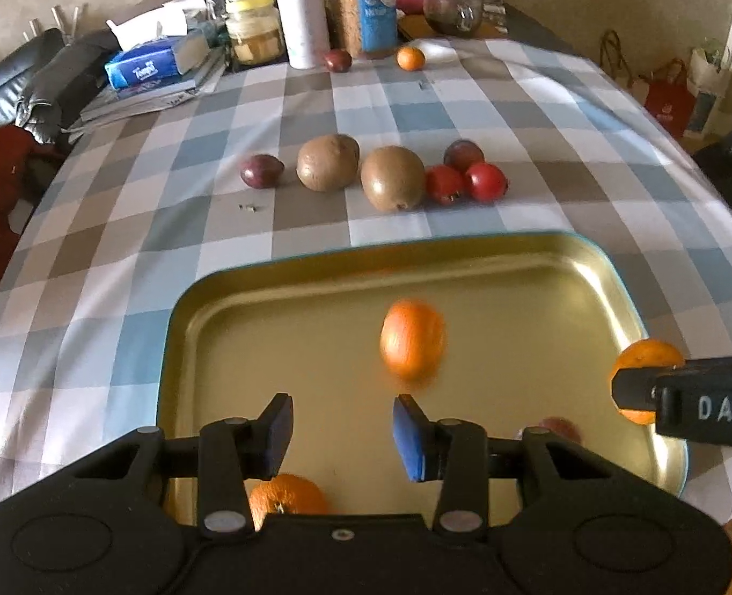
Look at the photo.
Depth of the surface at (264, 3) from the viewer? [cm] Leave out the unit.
48

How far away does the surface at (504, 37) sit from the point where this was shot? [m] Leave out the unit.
0.54

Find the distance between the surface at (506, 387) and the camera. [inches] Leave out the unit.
9

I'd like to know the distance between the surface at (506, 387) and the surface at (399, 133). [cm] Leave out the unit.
28

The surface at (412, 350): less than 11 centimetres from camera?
No

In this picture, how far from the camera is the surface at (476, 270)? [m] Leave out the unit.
0.28

